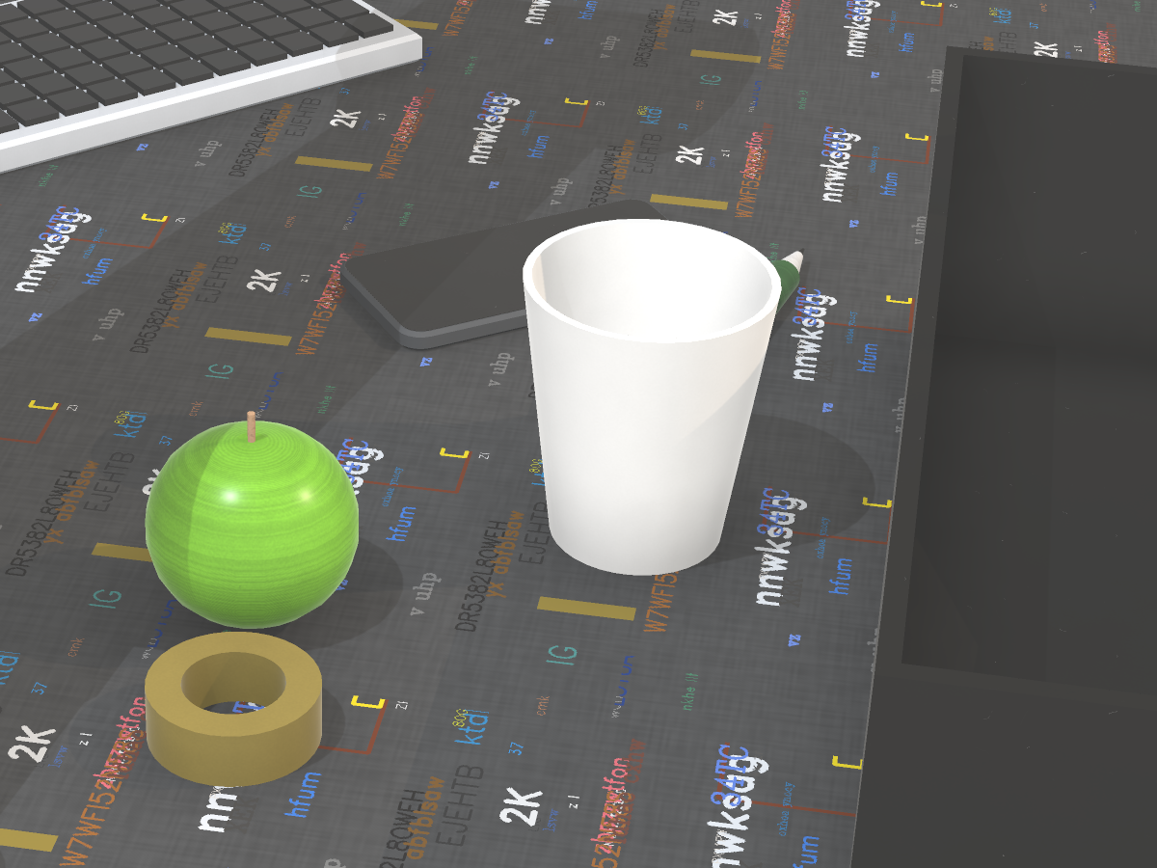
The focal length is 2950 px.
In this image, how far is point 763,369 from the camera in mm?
1115

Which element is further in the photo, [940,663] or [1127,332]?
[1127,332]

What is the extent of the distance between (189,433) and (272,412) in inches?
1.30

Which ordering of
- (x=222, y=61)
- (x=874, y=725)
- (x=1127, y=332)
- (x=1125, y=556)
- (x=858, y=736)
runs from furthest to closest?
(x=222, y=61), (x=1127, y=332), (x=1125, y=556), (x=858, y=736), (x=874, y=725)

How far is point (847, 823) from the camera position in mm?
885

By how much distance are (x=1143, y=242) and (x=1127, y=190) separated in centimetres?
2.3

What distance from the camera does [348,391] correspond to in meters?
1.088

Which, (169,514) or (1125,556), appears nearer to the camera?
(169,514)

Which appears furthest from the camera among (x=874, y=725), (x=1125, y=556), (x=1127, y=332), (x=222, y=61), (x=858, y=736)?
(x=222, y=61)

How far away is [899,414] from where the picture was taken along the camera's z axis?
109.2 cm

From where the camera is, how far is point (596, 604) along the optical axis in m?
0.977

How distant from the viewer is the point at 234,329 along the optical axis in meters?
1.123

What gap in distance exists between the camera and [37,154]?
1.229 metres

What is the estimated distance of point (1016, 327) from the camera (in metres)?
1.133

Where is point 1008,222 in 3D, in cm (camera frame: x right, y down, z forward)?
(16.2, -8.0, 111.0)

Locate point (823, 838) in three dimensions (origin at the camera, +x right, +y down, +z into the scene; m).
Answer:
(0.073, 0.121, 0.879)

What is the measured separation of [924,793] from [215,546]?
0.262m

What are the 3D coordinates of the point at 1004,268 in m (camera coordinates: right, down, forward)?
(0.162, -0.063, 1.121)

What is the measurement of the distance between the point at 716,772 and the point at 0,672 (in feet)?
0.749

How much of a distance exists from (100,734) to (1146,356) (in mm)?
446

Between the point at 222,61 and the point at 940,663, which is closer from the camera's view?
the point at 940,663

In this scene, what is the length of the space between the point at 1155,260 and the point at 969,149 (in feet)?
0.273

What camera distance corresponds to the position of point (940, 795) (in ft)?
2.501
